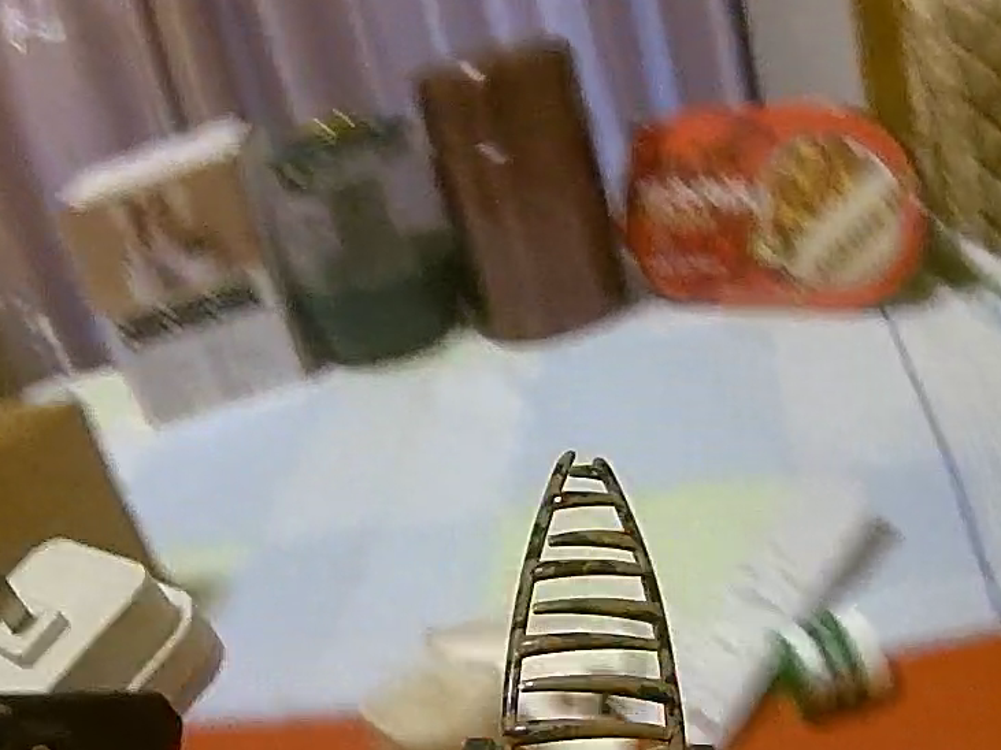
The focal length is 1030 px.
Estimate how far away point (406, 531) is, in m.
0.524
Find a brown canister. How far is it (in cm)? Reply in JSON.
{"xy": [511, 134], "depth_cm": 61.4}
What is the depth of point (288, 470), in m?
0.612
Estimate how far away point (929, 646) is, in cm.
37.7
